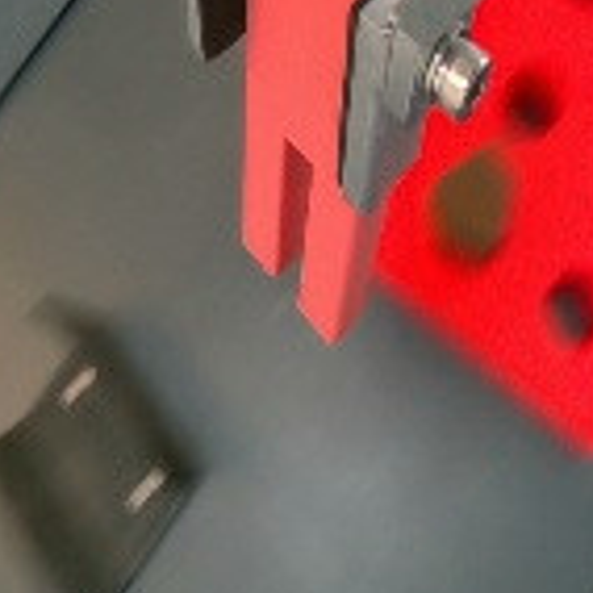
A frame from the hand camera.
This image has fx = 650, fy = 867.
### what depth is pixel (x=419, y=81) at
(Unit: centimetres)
10.6 cm

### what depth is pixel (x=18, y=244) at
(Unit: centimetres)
50.2 cm

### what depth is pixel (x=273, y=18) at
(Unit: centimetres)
14.6 cm

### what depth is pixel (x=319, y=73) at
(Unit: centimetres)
14.5 cm

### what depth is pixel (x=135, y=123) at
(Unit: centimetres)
49.6 cm

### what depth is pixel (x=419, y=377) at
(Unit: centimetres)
43.6 cm

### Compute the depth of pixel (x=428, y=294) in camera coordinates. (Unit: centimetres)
39.1 cm

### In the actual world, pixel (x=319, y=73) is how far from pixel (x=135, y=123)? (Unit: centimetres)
37.9 cm

